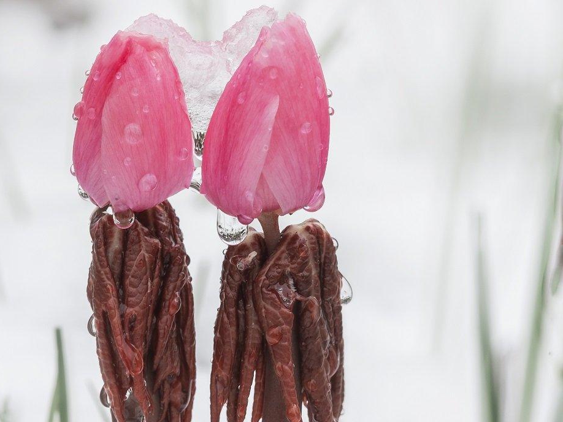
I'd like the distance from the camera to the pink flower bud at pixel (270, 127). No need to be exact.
0.23 m.
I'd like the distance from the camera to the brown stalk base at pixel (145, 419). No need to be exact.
0.26 m.
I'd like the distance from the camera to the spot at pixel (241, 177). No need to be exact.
0.23 m.
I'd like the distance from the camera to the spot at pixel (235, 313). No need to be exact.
0.25 m.
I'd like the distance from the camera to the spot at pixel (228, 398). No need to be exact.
0.26 m.
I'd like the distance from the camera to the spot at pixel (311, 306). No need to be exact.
0.24 m.
